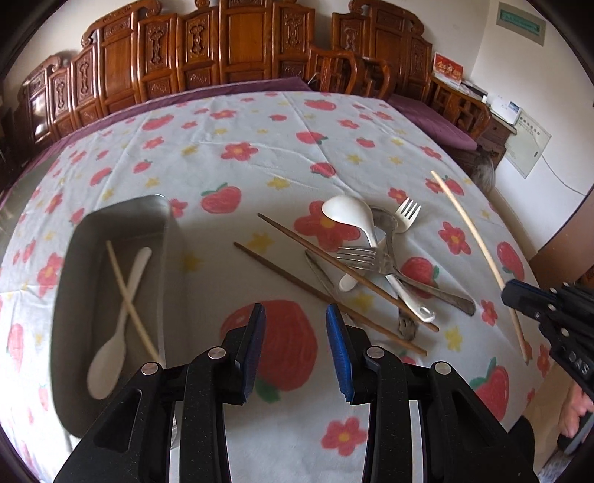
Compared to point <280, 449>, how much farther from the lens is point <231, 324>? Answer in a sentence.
Relative to the camera, point <231, 324> is deeper than point <280, 449> by 0.053 m.
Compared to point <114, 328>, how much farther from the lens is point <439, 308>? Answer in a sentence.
Relative to the camera, point <439, 308> is deeper than point <114, 328> by 0.044 m.
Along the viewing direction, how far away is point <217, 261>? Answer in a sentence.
From where the picture was taken, point <217, 261> is about 0.206 m away.
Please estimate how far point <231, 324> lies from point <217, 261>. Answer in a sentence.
The estimated distance from point <217, 261> to point <231, 324> is 0.063 m.
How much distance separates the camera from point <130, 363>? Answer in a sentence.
Looking through the camera, point <130, 363> is about 0.140 m away.
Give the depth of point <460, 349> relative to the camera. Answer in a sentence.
The distance between the lens and point <460, 349> is 0.172 m.
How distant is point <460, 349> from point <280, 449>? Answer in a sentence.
Point <280, 449> and point <460, 349> are 0.191 m apart.
